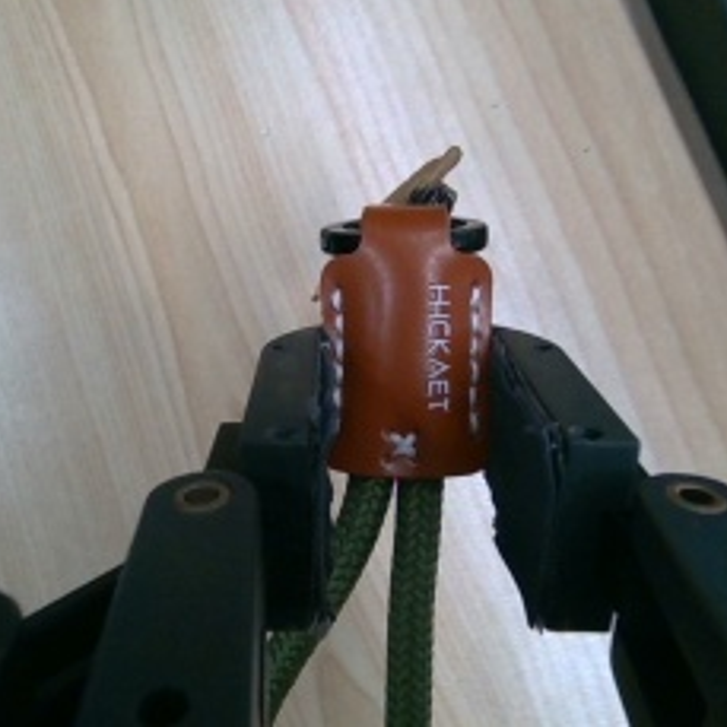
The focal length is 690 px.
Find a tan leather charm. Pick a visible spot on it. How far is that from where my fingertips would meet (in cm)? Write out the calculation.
Where the fingertips would meet: at (402, 385), depth ≈ 11.2 cm
Tan leather charm: at (407, 287), depth ≈ 8.8 cm
Ahead = object depth - fingertip depth = 8.8 - 11.2 = -2.4 cm
Right of the fingertips ≈ -0.1 cm
Down from the fingertips ≈ -1.4 cm
Straight-line distance = √(ahead² + right² + down²) = √((-2.4)² + (-0.1)² + (-1.4)²) = 2.8 cm
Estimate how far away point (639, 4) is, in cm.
22.0
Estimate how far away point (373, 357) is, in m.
0.089
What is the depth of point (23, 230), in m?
0.203
